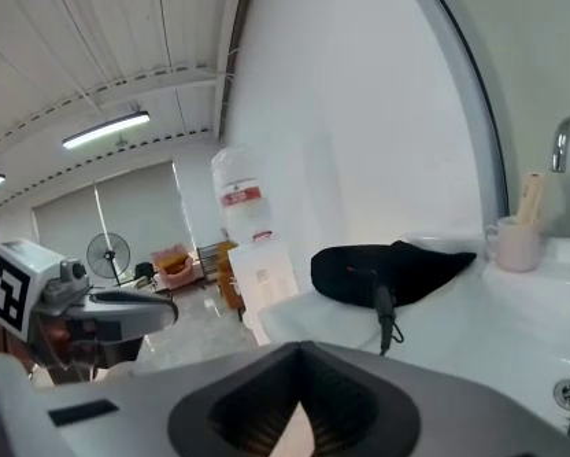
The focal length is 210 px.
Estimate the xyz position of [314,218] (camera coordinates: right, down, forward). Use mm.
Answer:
(169, -56, 1180)

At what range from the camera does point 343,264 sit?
1.386ft

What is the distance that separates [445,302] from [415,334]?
11.0 centimetres

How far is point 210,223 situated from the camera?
145.75 inches

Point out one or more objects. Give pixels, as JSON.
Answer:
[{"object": "bag", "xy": [388, 268]}]

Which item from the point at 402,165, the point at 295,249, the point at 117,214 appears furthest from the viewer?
the point at 117,214

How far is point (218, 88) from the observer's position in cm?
231.7

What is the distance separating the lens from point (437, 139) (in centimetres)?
43.2

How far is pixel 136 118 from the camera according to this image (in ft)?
6.75

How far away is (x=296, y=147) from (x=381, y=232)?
73.1 centimetres

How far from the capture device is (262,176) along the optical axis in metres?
1.00

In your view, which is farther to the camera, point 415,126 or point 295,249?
point 295,249

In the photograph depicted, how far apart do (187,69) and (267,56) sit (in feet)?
4.78

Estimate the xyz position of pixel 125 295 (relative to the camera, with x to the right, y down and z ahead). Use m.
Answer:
(-0.180, 0.073, 0.196)

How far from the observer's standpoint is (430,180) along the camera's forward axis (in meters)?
0.48

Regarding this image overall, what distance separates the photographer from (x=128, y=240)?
11.065 ft

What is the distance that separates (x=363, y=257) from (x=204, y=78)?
276.7 centimetres

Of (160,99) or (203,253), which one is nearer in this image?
(160,99)
